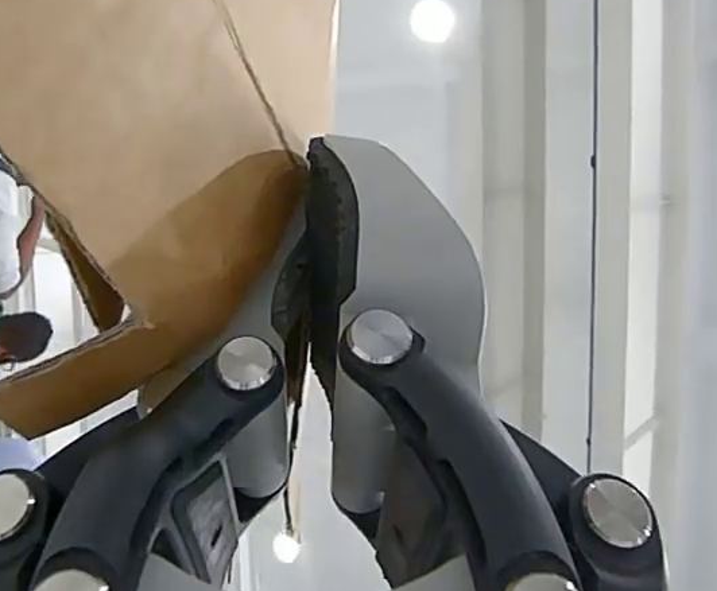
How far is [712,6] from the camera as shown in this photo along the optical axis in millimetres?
3204

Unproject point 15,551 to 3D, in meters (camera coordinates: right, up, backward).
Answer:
(-0.037, -0.027, -0.074)

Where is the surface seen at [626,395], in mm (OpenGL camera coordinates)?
(1419, -549, -3673)

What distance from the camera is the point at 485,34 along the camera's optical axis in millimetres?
3550

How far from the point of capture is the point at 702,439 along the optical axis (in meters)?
3.913

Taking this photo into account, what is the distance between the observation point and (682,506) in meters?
4.119

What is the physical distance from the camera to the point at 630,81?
122.24 inches

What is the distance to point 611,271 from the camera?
11.401 ft

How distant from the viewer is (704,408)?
386.2cm

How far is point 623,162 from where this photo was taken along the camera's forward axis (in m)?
3.260

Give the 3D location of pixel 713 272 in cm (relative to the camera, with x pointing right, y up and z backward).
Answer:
(193.2, 10.5, -361.6)

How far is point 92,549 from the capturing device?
70 mm
